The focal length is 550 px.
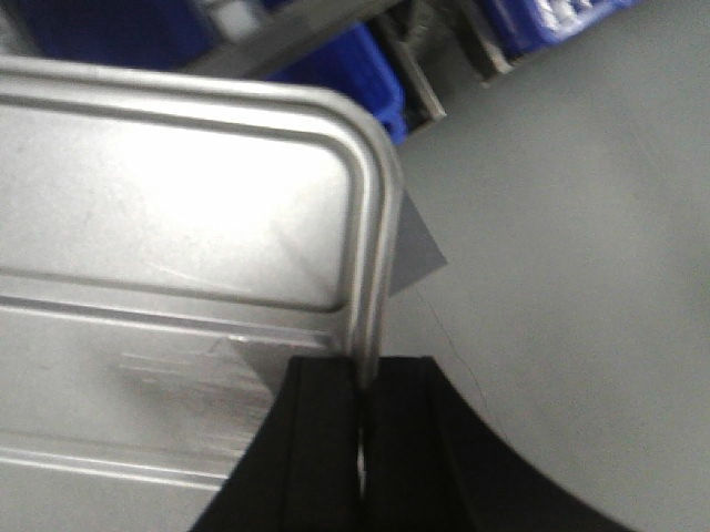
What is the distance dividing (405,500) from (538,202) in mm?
1037

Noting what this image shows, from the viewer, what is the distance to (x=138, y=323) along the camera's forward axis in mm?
112

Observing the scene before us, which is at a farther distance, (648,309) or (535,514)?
(648,309)

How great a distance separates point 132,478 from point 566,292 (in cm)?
101.0

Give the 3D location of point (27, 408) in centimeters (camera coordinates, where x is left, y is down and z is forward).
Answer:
(8.0, 3.9, 13.5)

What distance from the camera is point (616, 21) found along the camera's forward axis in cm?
115.9

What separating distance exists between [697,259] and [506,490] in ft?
3.794

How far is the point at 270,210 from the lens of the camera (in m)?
0.118

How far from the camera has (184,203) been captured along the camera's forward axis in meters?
0.104

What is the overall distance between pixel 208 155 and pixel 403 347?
106.5 centimetres

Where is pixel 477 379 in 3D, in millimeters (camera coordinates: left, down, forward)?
(-242, 260, 1082)

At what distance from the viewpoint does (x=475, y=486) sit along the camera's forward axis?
0.069 m

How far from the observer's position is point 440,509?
2.82 inches

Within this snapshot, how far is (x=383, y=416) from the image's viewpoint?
0.298ft

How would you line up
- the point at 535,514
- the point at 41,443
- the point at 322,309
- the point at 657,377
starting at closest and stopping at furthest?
1. the point at 535,514
2. the point at 322,309
3. the point at 41,443
4. the point at 657,377

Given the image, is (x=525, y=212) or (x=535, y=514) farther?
(x=525, y=212)

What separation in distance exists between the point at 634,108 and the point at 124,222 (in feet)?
3.708

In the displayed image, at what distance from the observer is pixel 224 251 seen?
0.346 ft

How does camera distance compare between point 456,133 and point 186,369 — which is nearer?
point 186,369

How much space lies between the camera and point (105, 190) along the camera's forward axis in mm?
104

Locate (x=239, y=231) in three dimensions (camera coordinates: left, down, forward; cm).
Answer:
(2.2, -0.3, 10.5)

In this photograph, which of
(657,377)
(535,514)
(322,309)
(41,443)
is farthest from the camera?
(657,377)

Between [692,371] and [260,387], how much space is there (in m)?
1.151
